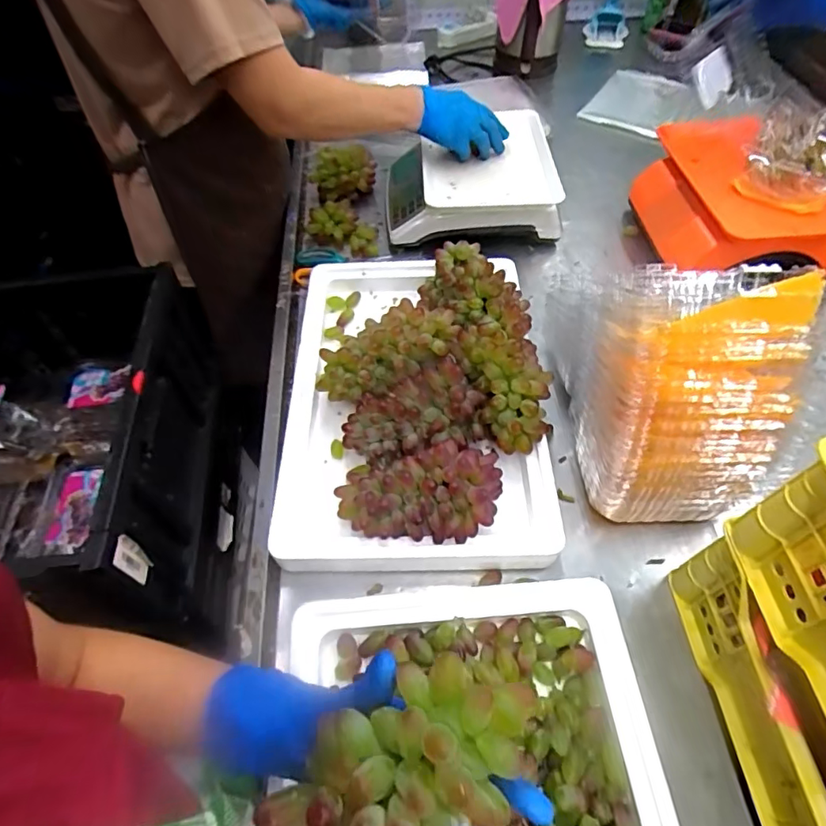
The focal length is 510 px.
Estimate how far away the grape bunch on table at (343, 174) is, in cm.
91.6
